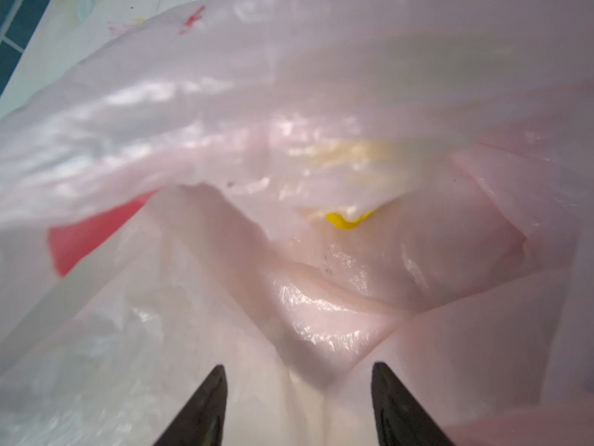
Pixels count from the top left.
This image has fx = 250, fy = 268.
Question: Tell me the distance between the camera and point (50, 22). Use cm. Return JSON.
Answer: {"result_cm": 36.9}

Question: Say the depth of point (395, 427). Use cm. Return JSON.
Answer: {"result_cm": 7.1}

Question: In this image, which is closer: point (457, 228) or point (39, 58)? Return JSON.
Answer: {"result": "point (457, 228)"}

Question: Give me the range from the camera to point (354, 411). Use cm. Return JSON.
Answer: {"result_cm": 17.8}

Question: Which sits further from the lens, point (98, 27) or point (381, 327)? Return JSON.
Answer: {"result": "point (98, 27)"}

